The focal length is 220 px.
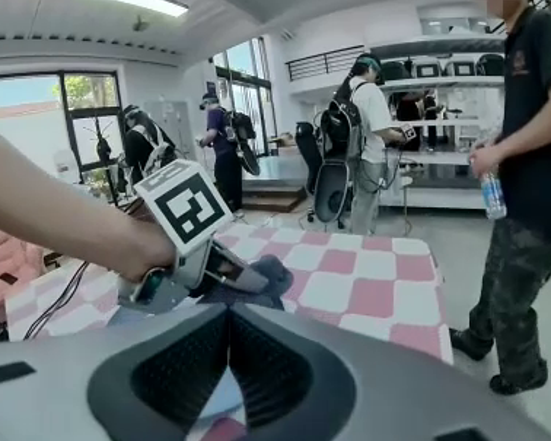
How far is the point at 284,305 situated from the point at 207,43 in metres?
4.157

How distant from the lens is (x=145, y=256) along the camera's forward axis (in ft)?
0.638

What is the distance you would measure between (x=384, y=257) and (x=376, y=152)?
1350 mm

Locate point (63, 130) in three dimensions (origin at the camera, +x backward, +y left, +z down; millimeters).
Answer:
(-2047, 2943, -1223)

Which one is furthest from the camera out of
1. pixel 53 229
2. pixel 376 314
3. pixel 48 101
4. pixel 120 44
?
pixel 120 44

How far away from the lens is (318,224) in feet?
8.202

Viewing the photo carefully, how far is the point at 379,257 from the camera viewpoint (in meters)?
0.422

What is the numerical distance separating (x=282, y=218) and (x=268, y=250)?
227.4cm

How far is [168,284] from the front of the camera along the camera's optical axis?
0.209m

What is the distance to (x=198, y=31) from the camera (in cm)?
260.9

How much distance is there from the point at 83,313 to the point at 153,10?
10.890 feet

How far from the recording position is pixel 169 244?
0.202 m

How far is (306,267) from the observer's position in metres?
0.420

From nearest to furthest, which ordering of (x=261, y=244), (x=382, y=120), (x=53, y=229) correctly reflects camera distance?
1. (x=53, y=229)
2. (x=261, y=244)
3. (x=382, y=120)

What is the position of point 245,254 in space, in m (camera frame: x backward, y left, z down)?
(-0.481, 0.064, 0.076)

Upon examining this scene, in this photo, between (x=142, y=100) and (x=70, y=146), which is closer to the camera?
(x=70, y=146)

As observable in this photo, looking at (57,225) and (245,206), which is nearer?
(57,225)

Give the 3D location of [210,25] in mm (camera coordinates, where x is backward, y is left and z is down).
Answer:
(-2520, 880, -2987)

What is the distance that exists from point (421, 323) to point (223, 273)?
266 millimetres

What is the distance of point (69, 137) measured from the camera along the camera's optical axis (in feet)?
7.002

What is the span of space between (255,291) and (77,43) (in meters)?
3.826

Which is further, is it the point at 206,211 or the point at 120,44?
the point at 120,44

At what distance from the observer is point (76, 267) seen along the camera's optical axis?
433 millimetres
